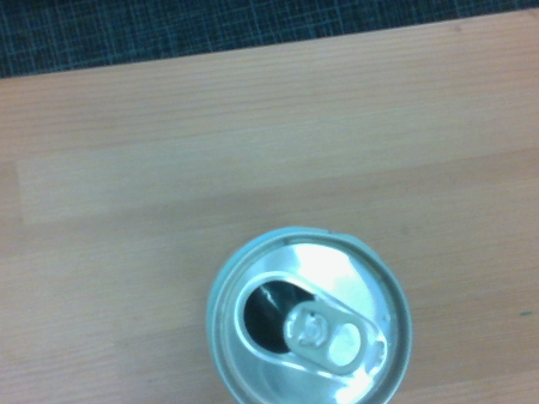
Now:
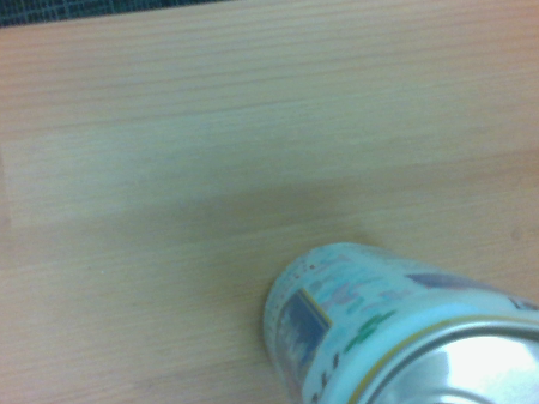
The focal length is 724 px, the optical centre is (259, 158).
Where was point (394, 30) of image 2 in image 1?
[312, 78]
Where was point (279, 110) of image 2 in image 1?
[226, 137]
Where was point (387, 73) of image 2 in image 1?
[307, 110]
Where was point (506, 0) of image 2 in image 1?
[395, 56]
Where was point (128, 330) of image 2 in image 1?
[110, 301]
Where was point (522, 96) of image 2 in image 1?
[408, 127]
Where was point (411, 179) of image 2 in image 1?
[325, 188]
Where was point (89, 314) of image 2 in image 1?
[81, 290]
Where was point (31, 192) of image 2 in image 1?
[39, 198]
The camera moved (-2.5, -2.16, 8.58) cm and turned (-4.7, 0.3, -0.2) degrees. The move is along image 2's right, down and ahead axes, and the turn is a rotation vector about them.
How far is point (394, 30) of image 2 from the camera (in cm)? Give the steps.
Same point in image 1: (312, 78)
Lens distortion: small
Corrected for the turn = (312, 78) rotated by (4.7, -0.3, 0.2) degrees = (309, 17)
Shift in x = 309 - 394 = -85 px
Pixels from centre = 309 - 259 = 50 px
Depth = (focal length * move right - pixels from centre * move ahead) / shift = (724 * (-2.5) - 50 * 8.58) / (-85) = (-1810 - 429) / (-85) = -2239 / (-85) = 26.3 cm
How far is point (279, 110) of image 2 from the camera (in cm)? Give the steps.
Same point in image 1: (226, 137)
Lens distortion: small
Corrected for the turn = (226, 137) rotated by (4.7, -0.3, 0.2) degrees = (222, 77)
Shift in x = 222 - 279 = -57 px
Pixels from centre = 222 - 259 = -37 px
Depth = (focal length * move right - pixels from centre * move ahead) / shift = (724 * (-2.5) - (-37) * 8.58) / (-57) = (-1810 - (-317.46)) / (-57) = -1492.54 / (-57) = 26.2 cm
